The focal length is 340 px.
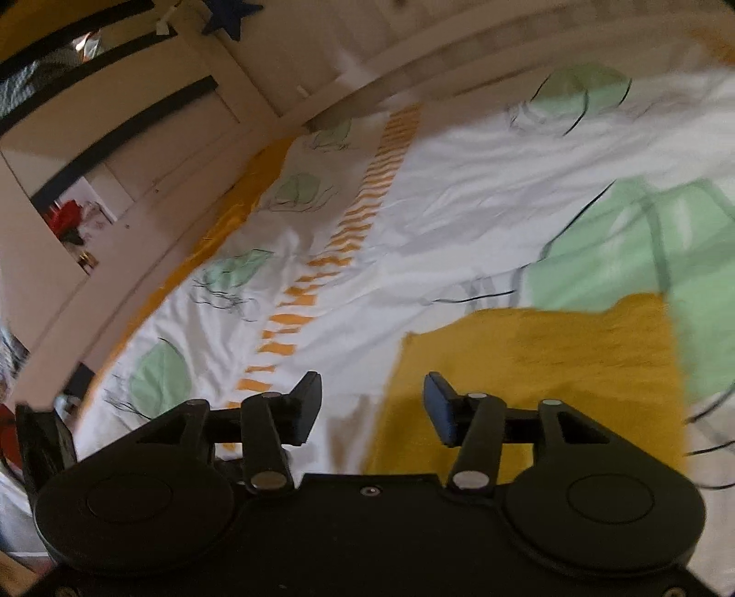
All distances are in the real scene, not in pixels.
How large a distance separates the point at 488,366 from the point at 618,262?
0.451ft

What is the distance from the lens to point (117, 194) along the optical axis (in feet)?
2.240

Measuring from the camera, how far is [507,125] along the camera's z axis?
516 mm

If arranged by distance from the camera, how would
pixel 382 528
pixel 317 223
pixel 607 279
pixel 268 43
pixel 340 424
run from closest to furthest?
pixel 382 528
pixel 607 279
pixel 340 424
pixel 317 223
pixel 268 43

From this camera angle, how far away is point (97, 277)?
623 mm

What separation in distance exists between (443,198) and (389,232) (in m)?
0.093

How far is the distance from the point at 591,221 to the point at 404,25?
84.6 cm

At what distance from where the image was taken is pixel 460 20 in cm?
63.8

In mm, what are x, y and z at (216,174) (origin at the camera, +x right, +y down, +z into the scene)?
(-462, -383, 896)

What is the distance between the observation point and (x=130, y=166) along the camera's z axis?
0.706 metres

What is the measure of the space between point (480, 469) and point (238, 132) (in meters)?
1.174

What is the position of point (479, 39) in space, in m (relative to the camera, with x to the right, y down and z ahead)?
(0.288, -0.704, 0.684)

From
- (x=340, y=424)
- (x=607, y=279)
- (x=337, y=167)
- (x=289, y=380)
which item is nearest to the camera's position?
(x=607, y=279)

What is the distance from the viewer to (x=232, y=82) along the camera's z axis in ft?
3.077

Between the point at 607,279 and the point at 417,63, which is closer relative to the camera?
the point at 607,279

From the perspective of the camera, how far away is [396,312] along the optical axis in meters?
0.344

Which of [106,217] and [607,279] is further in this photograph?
[106,217]

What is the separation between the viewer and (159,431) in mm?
69

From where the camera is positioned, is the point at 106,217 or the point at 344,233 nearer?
the point at 344,233

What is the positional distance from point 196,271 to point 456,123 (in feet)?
2.007

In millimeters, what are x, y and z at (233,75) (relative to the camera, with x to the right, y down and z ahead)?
(-483, -797, 935)

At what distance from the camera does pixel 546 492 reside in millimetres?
50

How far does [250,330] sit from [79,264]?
0.527 m
